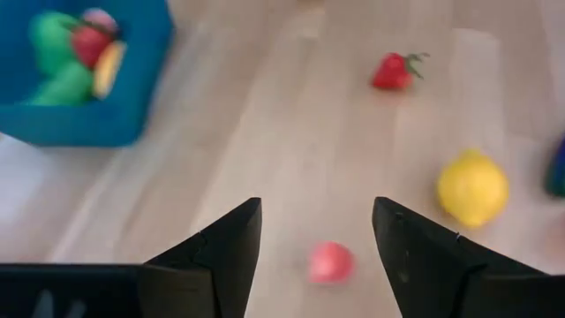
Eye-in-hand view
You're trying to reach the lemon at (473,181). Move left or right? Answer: Right
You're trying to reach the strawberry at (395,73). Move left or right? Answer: Right
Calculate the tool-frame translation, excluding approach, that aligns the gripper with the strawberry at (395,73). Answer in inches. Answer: 3.6 in to the right and 1.7 in up
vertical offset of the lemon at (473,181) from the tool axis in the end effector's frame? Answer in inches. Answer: 1.0 in down
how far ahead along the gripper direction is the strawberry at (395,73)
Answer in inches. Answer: 7.0 in
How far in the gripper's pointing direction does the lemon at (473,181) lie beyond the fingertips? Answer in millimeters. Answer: 84 mm
